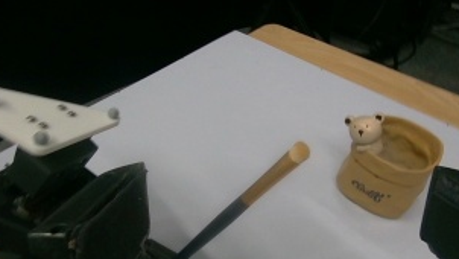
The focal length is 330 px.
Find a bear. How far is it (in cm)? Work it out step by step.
Position in the image: (365, 125)
Opposite edges: (364, 116), (364, 151)
Size in pixels = 151 - 116 = 35 px
True size ≈ 3.1 cm
Depth = focal length × true size / size in pixels = 330 × 3.1 / 35 = 29.2 cm
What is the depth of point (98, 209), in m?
0.070
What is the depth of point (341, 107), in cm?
45.6
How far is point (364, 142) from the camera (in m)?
0.288
